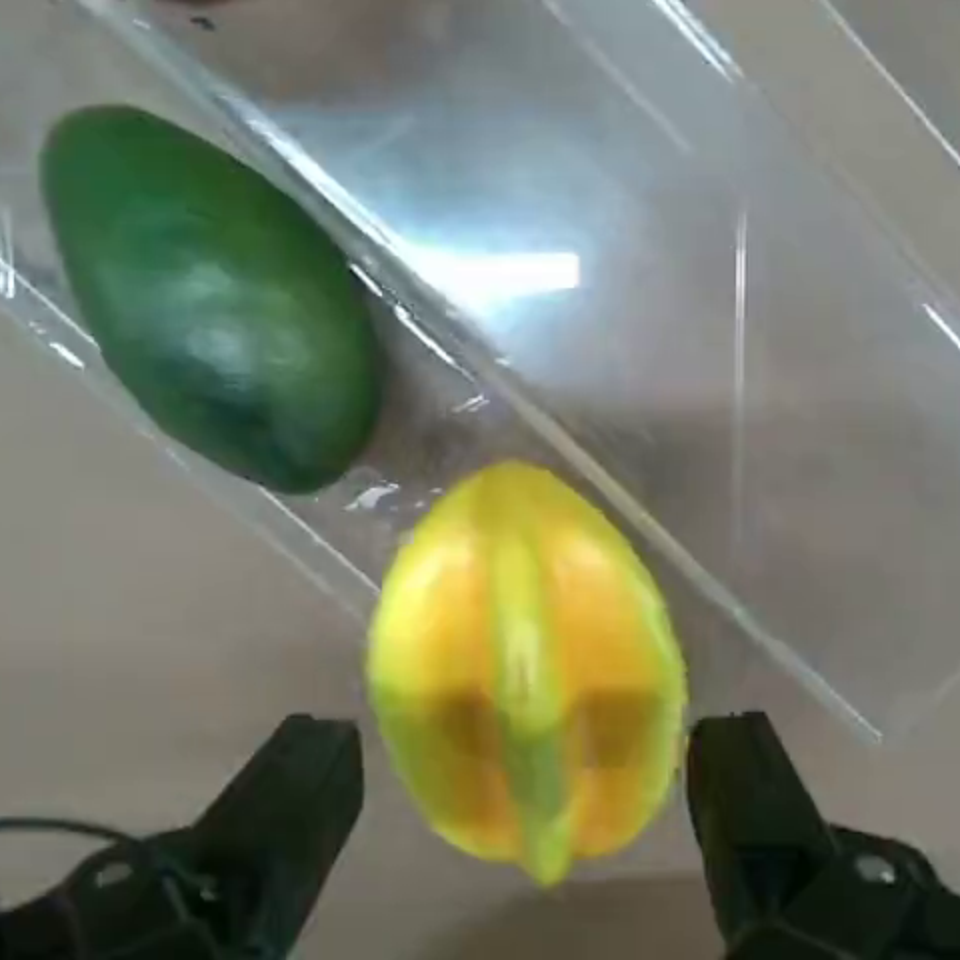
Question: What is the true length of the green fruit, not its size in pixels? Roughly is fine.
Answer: 10 cm.

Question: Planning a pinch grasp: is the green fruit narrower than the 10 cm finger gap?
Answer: Yep.

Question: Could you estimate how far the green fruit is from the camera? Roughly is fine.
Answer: 16 cm.

